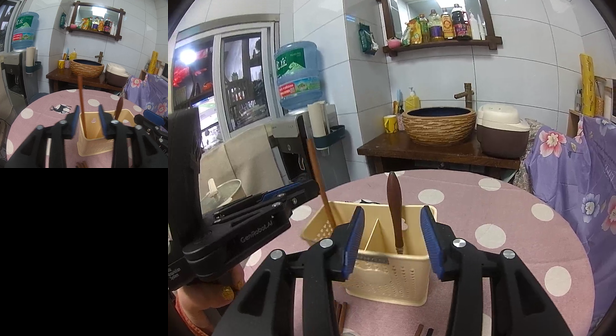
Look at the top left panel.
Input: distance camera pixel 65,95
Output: I'd say 481 mm.
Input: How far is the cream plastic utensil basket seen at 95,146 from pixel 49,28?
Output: Estimated: 929 mm.
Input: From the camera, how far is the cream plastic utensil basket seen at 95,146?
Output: 131 mm.
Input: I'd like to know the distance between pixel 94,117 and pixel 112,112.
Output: Straight line: 45 mm.
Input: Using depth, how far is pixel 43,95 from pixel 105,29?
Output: Estimated: 1102 mm.
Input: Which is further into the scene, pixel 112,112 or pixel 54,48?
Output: It's pixel 54,48.
